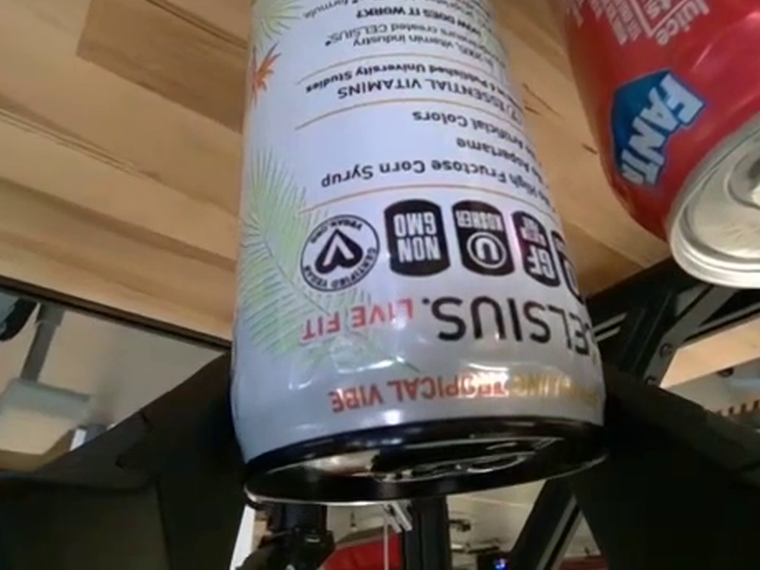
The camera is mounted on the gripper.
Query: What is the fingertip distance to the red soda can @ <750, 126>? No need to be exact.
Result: approx. 0.07 metres
